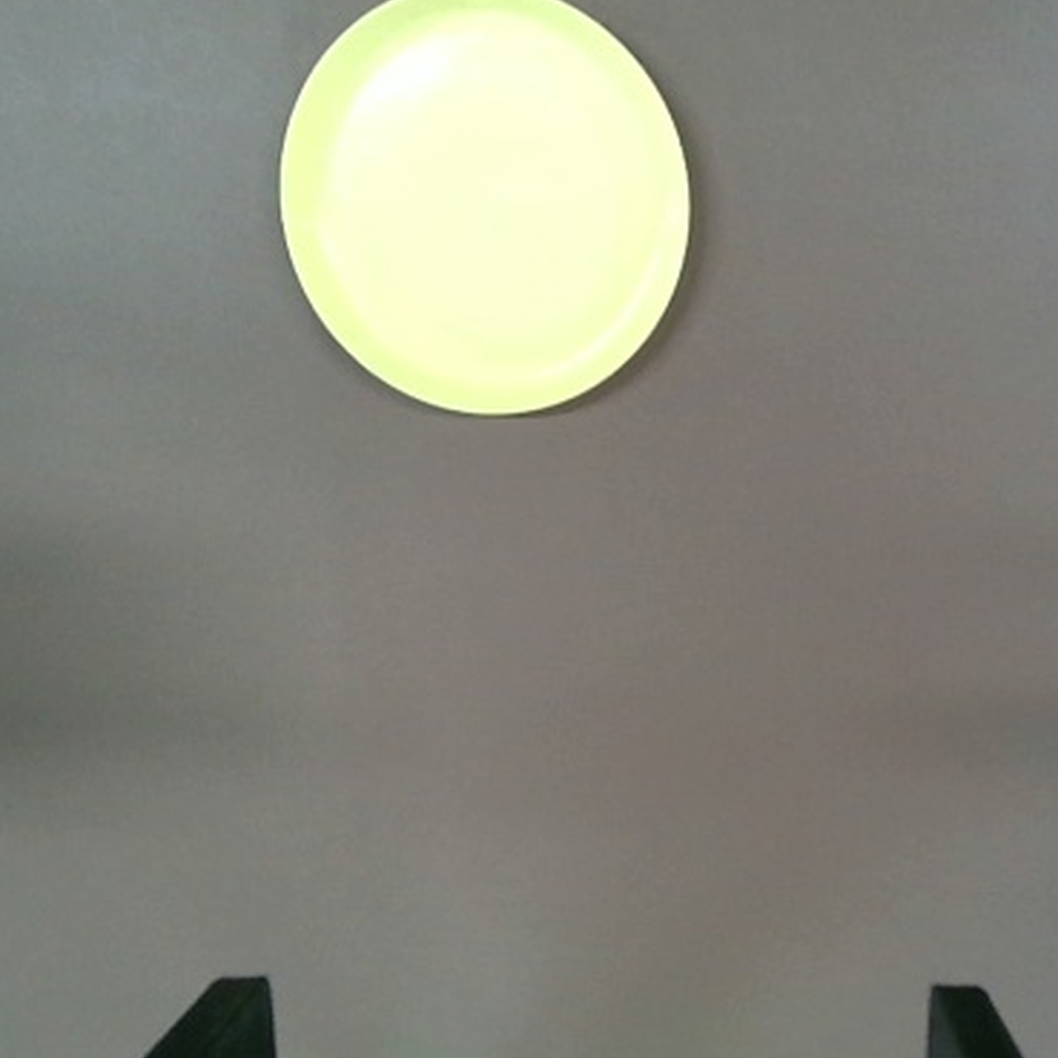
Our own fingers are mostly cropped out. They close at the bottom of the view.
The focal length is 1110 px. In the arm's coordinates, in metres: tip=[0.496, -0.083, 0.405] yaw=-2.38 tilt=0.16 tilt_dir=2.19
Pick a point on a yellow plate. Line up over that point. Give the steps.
Yellow plate: pixel (485, 205)
Where the gripper would land: (675, 504)
Error right in the image ≈ -0.087 m
Error up in the image ≈ 0.142 m
Image right, in the arm's axes = (cos(yaw), sin(yaw)) = (cos(-2.38), sin(-2.38)) = (-0.724, -0.690)
Image up, in the arm's axes = (-sin(yaw), cos(yaw)) = (0.690, -0.724)
Move = error right · image right + error up · image up = -0.087 · (-0.724, -0.690) + 0.142 · (0.690, -0.724) = (0.161, -0.043) m
Goal = tip + move = (0.496, -0.083) + (0.161, -0.043) = (0.657, -0.126) m
Distance to move = √(0.161² + (-0.043)²) = 0.167 m
Lined up already (within 0.02 m)? 0.167 ≥ 0.02, so no
